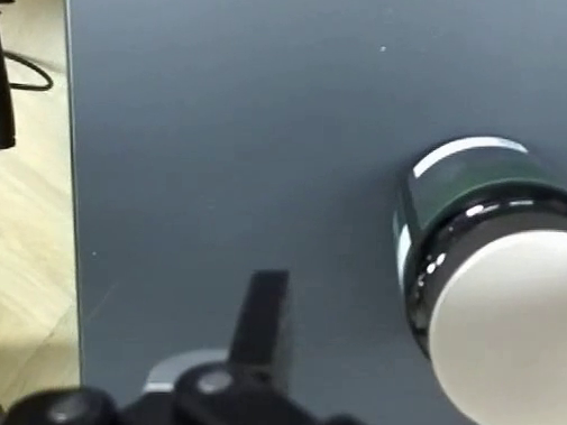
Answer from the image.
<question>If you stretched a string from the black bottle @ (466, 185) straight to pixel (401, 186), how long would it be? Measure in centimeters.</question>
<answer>around 7.2 cm</answer>
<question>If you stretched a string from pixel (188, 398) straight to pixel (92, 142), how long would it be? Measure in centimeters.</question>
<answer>around 21.8 cm</answer>
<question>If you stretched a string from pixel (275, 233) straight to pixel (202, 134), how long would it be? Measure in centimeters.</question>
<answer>around 4.7 cm</answer>
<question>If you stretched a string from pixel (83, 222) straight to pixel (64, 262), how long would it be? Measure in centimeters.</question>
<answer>around 84.3 cm</answer>
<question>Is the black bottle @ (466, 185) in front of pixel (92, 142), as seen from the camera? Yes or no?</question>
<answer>yes</answer>
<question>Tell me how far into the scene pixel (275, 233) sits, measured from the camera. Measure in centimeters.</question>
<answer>around 32.1 cm</answer>
